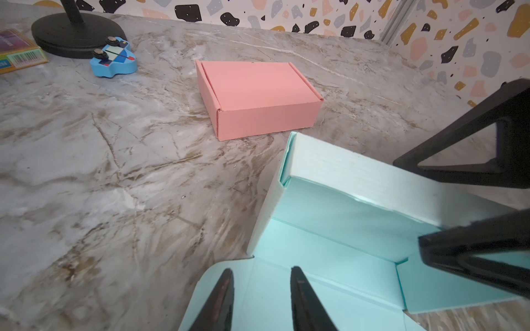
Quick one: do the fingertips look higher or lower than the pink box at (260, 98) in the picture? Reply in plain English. The fingertips are lower in the picture.
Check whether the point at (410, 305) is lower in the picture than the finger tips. Yes.
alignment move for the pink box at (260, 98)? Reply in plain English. Needs 0.1 cm right and 6.2 cm up to point at the pink box at (260, 98).
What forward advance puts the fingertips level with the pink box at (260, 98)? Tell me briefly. 18.7 cm or so.
